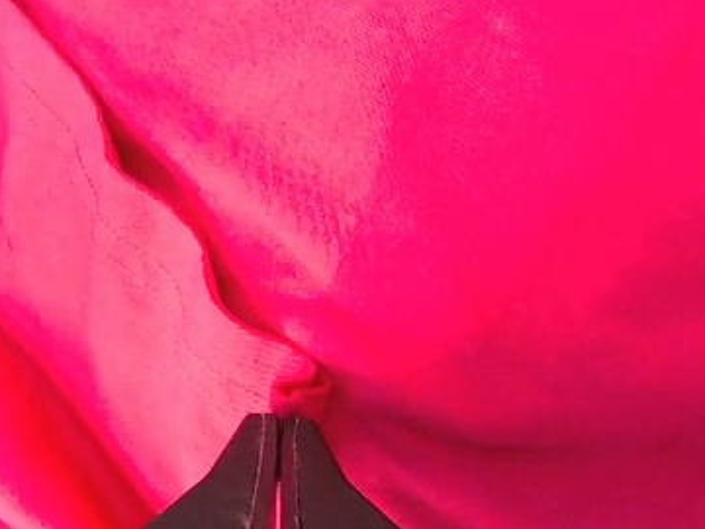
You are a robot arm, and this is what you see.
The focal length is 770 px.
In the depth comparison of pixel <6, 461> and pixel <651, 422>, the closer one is pixel <651, 422>.
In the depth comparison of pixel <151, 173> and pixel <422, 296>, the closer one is pixel <422, 296>.
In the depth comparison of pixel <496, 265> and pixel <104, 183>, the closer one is pixel <496, 265>.
